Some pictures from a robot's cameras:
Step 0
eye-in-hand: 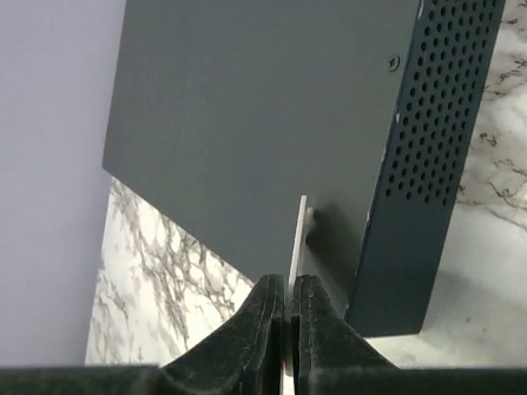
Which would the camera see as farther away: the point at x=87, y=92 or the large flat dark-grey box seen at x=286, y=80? the point at x=87, y=92
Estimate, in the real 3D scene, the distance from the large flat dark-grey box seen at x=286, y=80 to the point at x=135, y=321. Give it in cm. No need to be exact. 40 centimeters
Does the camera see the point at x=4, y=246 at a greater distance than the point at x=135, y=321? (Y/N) Y
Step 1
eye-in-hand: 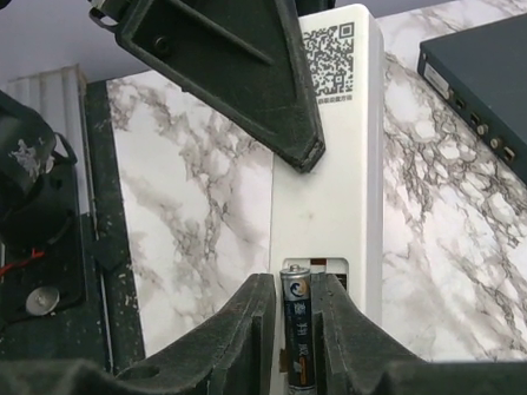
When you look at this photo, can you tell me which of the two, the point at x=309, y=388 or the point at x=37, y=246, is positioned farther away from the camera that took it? the point at x=37, y=246
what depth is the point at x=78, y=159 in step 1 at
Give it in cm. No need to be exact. 57 centimeters
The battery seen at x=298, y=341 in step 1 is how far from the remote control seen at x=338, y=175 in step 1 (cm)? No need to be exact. 5 centimeters
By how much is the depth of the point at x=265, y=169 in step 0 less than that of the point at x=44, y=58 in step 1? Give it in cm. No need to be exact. 45 centimeters
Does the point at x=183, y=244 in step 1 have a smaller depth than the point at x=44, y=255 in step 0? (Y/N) Y
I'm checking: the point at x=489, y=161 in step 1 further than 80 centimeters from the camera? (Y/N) N
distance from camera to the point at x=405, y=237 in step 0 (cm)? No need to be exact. 17 centimeters
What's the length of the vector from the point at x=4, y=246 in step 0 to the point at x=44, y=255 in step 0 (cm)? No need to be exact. 5 centimeters
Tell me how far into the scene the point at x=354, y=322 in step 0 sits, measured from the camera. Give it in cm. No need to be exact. 16 centimeters
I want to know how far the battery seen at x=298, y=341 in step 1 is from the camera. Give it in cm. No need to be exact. 14 centimeters
